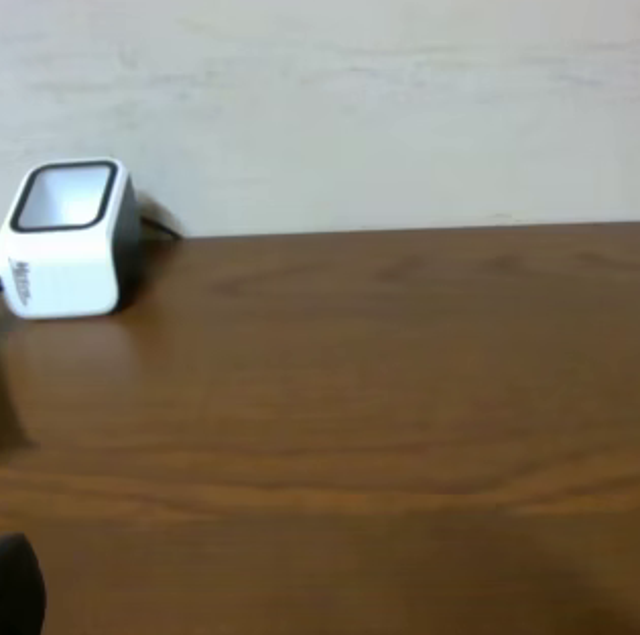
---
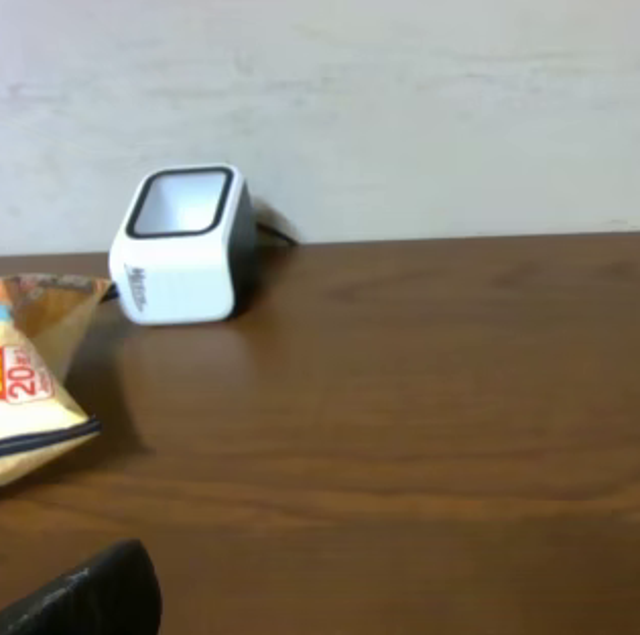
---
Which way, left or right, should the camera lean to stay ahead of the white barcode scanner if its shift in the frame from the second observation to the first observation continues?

Left

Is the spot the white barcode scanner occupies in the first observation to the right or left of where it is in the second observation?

Left

